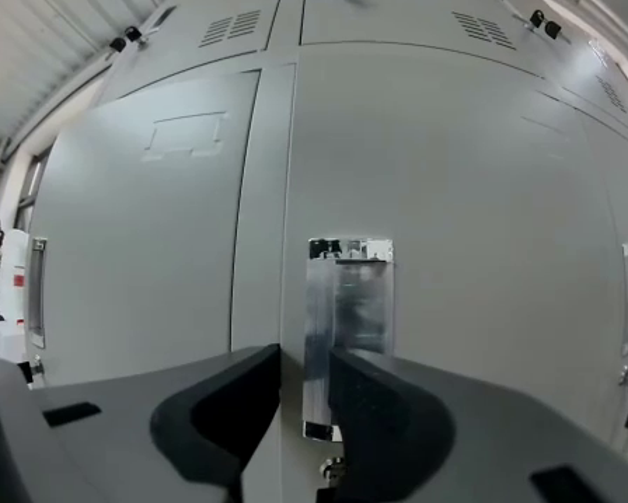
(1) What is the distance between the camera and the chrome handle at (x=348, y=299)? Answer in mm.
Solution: It's roughly 103 millimeters from the lens.
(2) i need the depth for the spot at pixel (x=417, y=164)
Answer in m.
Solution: It's roughly 0.112 meters from the lens.
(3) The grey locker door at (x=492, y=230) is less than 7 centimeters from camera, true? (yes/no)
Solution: No.
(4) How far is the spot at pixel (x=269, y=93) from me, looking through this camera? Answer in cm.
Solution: About 13.0 centimeters.
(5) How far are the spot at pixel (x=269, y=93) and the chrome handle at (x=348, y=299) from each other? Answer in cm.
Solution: It's about 15.0 centimeters.
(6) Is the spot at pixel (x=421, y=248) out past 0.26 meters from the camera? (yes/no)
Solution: No.
